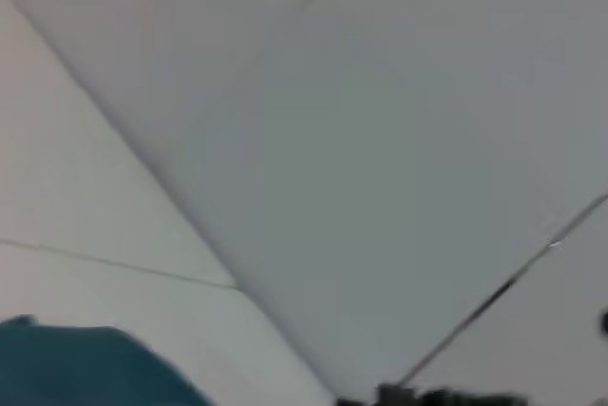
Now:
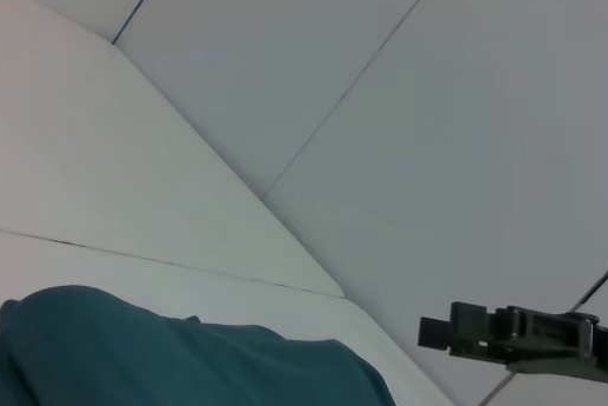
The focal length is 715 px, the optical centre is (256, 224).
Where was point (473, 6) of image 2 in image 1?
out of view
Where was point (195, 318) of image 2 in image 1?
[24, 318]
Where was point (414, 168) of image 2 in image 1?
[318, 152]
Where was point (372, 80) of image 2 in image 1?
[280, 51]
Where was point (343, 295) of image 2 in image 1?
[232, 286]
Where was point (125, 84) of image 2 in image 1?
[1, 27]
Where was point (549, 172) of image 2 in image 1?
[458, 168]
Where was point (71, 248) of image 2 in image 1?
out of view
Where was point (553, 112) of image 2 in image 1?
[467, 103]
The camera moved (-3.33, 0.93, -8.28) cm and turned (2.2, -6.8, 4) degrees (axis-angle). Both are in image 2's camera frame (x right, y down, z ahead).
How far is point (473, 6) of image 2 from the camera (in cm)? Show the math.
In image 1: out of view, so can't triangulate
Estimated depth: about 83.6 cm
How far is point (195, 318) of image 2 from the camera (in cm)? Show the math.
In image 1: (24, 318)
Lens distortion: small
Corrected for the turn = (24, 318) rotated by (-2.2, 6.8, -4) degrees = (121, 356)
Parallax in x = 121 - 195 = -74 px
Pixels from centre = 121 - 256 = -135 px
Depth = (focal length * move right - pixels from centre * move ahead) / parallax = (715 * (-3.33) - (-135) * (-8.28)) / (-74) = (-2380.95 - 1117.8) / (-74) = -3498.75 / (-74) = 47.3 cm
